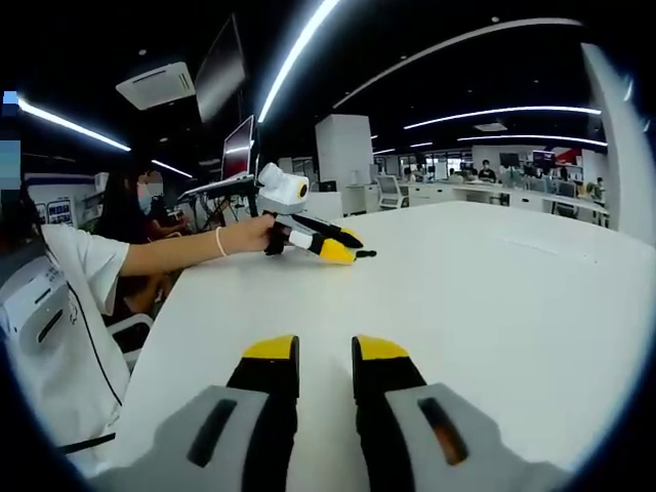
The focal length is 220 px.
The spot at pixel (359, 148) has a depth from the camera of 478.7cm.
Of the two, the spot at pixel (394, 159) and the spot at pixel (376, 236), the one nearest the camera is the spot at pixel (376, 236).
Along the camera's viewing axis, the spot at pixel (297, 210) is 38.3cm out.
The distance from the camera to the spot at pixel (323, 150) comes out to 506.9cm.
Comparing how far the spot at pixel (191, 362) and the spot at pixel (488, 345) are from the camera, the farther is the spot at pixel (191, 362).
